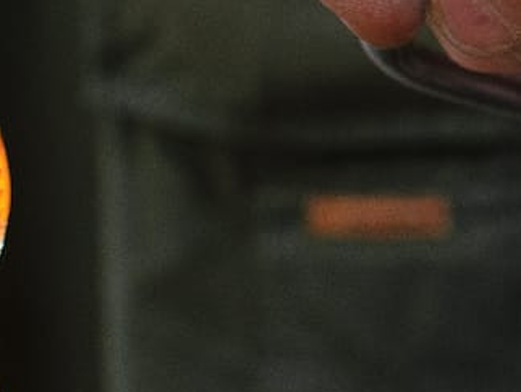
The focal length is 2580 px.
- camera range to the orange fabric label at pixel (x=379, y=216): 0.815 metres.
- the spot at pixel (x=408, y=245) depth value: 0.813 metres.
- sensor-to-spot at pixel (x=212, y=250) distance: 0.825 metres.
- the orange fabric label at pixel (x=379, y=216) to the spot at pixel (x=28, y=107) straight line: 0.165 metres.
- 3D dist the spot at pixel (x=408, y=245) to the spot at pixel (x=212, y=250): 0.063 metres.
